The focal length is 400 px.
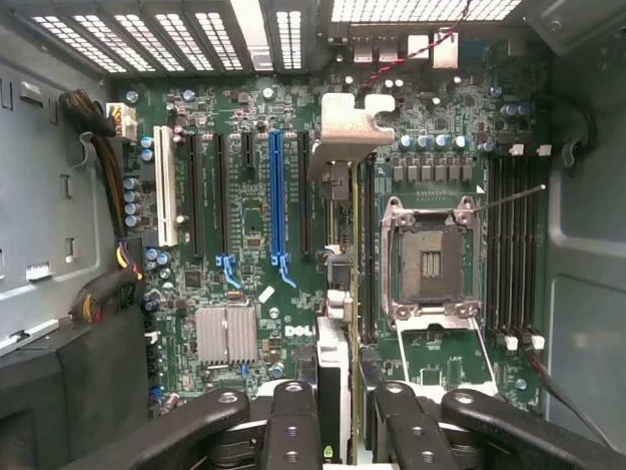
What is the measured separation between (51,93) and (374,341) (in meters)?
0.27

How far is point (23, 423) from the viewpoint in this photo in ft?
0.57

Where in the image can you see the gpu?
(335, 363)

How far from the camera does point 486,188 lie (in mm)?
300

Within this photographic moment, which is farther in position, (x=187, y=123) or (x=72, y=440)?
(x=187, y=123)

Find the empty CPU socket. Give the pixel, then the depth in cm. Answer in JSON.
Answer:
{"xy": [430, 259], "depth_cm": 30.2}

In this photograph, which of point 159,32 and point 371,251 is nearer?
point 159,32

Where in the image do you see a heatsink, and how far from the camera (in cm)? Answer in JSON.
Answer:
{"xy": [225, 334], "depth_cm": 29.8}

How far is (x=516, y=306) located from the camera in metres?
0.30

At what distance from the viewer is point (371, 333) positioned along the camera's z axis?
0.994 ft

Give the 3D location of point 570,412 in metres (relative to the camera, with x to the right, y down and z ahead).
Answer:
(0.186, 0.128, 0.280)

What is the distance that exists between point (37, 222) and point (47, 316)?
0.05m

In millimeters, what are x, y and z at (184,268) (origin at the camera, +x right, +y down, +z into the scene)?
(-98, 25, 300)

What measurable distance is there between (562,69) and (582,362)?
20.8cm

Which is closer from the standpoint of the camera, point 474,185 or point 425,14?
point 425,14

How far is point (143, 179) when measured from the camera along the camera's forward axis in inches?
11.46

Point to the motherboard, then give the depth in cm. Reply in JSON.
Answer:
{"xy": [244, 294], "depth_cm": 30.2}

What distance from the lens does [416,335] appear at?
30.8 centimetres

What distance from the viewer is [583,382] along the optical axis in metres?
0.27

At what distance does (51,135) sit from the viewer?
22.4 centimetres

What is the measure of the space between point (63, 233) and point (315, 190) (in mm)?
167
